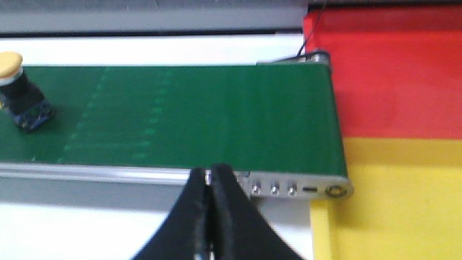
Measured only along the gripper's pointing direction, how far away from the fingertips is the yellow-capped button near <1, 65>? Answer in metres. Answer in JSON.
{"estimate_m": 0.247}

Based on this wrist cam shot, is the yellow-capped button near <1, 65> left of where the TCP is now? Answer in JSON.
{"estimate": true}

